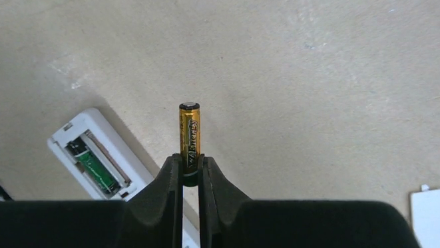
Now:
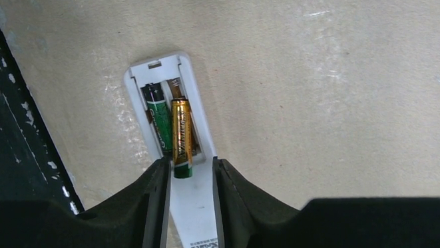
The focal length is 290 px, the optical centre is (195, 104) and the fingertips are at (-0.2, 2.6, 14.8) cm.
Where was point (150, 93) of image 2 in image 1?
[73, 148]
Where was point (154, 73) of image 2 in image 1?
[69, 132]
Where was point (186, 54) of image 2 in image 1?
[91, 109]
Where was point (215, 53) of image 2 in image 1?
[118, 99]
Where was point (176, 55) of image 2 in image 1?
[80, 114]
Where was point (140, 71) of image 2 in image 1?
[59, 135]
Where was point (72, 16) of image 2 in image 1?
[7, 114]
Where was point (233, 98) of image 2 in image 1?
[148, 128]
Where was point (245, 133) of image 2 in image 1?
[172, 153]
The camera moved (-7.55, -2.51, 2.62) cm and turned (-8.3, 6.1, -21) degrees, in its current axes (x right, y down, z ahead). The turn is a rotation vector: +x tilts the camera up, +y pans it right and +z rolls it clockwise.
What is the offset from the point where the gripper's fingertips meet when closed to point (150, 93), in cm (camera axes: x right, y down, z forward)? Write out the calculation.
In image 1: (73, 148)
Lens distortion: small
Without the rotation = (73, 148) rotated by (8.3, -6.1, 21) degrees = (35, 53)
Disparity in x = 35 − 150 = -115 px
Pixels from centre = 35 − 195 = -160 px
Depth = (focal length × move right − pixels from centre × move ahead) ÷ disparity = (290 × (-7.55) − (-160) × 2.62) ÷ (-115) = (-2189.5 − (-419.2)) ÷ (-115) = -1770.3 ÷ (-115) = 15.4 cm
Right of the camera = (x − centre x) × depth ÷ focal length = (150 − 195) × 15.4 ÷ 290 = -2.4 cm
Down from the camera = (y − centre y) × depth ÷ focal length = (93 − 104) × 15.4 ÷ 290 = -0.6 cm
From the fingertips = (right, down, depth) − fingertips = (-2.4, -0.6, 15.4) − (-0.2, 2.6, 14.8) = (-2.2, -3.2, 0.6) cm
Is that point where the fingertips would close? no
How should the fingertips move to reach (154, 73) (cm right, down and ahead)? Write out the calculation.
In image 1: (69, 132)
Lens distortion: small
Without the rotation = (69, 132) rotated by (8.3, -6.1, 21) degrees = (36, 35)
Disparity in x = 36 − 154 = -118 px
Pixels from centre = 36 − 195 = -159 px
Depth = (focal length × move right − pixels from centre × move ahead) ÷ disparity = (290 × (-7.55) − (-159) × 2.62) ÷ (-118) = (-2189.5 − (-416.58)) ÷ (-118) = -1772.92 ÷ (-118) = 15.0 cm
Right of the camera = (x − centre x) × depth ÷ focal length = (154 − 195) × 15.0 ÷ 290 = -2.1 cm
Down from the camera = (y − centre y) × depth ÷ focal length = (73 − 104) × 15.0 ÷ 290 = -1.6 cm
From the fingertips = (right, down, depth) − fingertips = (-2.1, -1.6, 15.0) − (-0.2, 2.6, 14.8) = (-1.9, -4.2, 0.2) cm
Is that point where the fingertips would close? no
